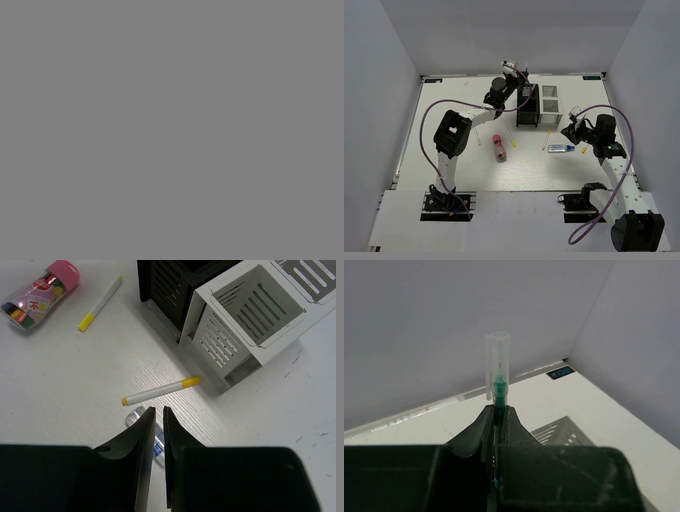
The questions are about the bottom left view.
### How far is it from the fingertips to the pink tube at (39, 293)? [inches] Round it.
12 in

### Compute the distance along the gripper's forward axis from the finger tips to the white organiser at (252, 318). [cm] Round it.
18 cm

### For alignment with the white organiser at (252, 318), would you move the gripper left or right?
right

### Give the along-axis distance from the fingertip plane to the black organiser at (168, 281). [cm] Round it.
20 cm

